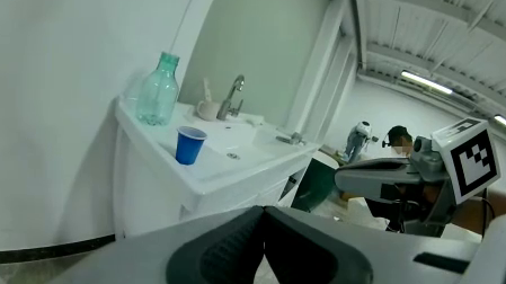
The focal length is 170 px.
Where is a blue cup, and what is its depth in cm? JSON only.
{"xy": [192, 138], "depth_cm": 35.8}
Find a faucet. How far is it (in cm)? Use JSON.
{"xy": [224, 109], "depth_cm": 89.4}
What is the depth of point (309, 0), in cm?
157.0
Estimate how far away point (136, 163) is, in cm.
46.2
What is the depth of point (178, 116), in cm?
70.7
